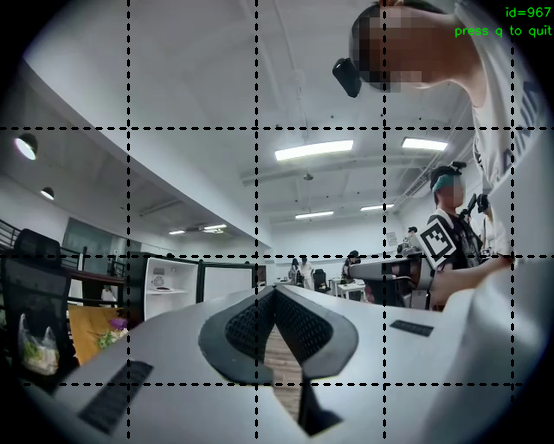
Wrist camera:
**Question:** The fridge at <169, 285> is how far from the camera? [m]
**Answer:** 0.76 m

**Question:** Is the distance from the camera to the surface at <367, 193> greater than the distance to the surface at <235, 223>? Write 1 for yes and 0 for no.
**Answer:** 1

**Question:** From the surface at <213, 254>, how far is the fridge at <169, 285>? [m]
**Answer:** 5.11 m

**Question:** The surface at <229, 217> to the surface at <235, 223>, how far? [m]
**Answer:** 0.25 m

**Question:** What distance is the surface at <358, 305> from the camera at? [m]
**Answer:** 0.06 m

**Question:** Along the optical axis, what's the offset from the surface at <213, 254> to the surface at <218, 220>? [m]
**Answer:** -2.89 m

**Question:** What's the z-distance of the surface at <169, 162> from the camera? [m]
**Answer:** 1.36 m

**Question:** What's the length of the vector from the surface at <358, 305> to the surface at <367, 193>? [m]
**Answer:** 5.18 m

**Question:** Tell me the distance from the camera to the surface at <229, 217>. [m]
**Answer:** 2.70 m

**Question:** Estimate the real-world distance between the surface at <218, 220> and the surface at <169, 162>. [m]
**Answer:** 1.39 m

